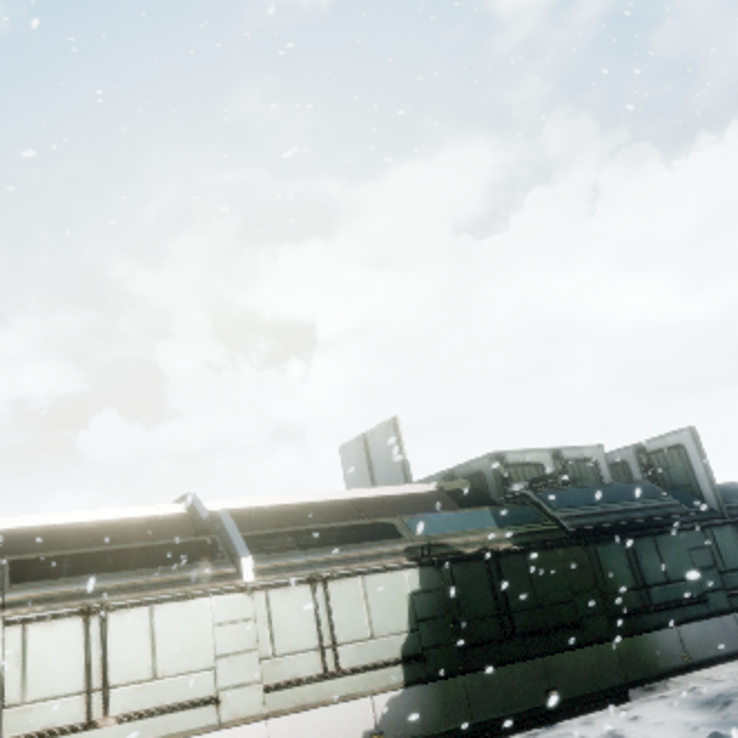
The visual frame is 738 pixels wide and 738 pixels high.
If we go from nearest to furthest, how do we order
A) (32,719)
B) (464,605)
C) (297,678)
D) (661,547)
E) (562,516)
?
(32,719) → (297,678) → (464,605) → (562,516) → (661,547)

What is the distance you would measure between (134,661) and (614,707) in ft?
29.1

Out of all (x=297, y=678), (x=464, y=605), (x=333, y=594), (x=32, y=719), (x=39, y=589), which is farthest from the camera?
(x=464, y=605)

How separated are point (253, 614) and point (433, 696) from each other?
341cm

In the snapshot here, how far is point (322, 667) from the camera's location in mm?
11784

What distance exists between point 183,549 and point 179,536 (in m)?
1.02

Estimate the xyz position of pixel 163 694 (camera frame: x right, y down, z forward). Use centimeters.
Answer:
(-298, 458, 1048)

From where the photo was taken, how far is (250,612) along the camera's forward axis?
37.7ft

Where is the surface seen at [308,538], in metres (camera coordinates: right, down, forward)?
(-1.61, 4.16, 18.28)

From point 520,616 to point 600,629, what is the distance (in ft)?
6.21

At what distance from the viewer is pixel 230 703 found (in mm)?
10910

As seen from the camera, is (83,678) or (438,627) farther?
(438,627)

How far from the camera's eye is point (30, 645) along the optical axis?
9.79 m

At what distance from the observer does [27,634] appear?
9818 millimetres

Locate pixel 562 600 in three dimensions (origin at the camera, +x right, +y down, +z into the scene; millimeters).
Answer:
(3561, 4326, 14600)

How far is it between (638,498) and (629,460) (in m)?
4.13

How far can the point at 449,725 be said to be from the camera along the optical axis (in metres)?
12.6

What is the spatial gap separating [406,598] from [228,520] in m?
3.35

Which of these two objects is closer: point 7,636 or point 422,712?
point 7,636

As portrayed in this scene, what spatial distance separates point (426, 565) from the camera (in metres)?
13.4

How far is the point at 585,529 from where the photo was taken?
16114 millimetres

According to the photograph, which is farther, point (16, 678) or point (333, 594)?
point (333, 594)

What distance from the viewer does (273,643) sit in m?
11.5
